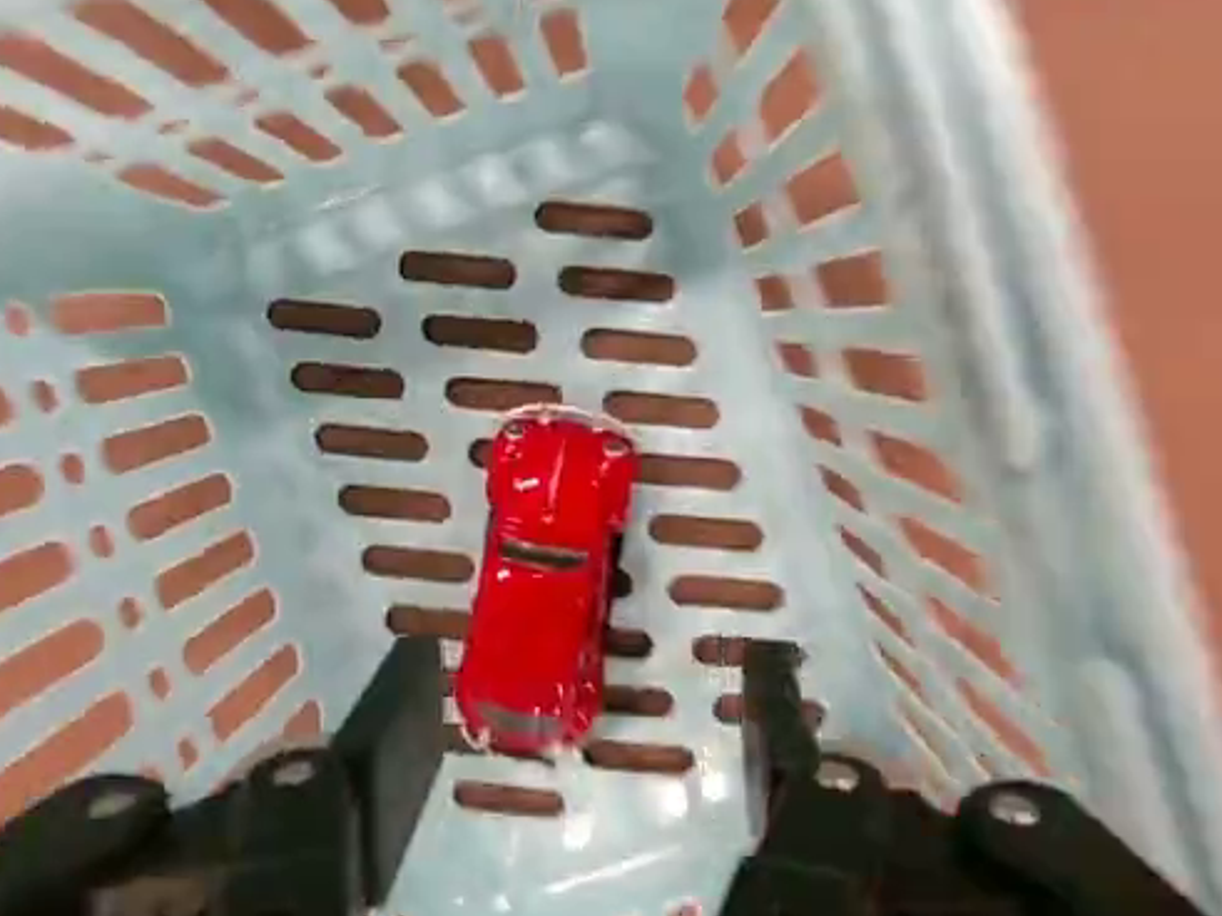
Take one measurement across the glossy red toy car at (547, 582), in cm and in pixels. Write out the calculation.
Physical size ≈ 3.9 cm
Opposite edges: (479, 572), (612, 592)
Size in pixels = √((612 − 479)² + (592 − 572)²) = 134 px
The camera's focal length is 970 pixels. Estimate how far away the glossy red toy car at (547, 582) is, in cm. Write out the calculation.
Depth = focal length × physical size / size in pixels = 970 × 3.9 / 134 = 28.2 cm
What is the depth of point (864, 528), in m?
0.255
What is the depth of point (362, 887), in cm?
11.1
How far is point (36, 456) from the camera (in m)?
0.224
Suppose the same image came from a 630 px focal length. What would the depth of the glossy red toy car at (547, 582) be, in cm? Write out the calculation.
Depth = focal length × physical size / size in pixels = 630 × 3.9 / 134 = 18.3 cm
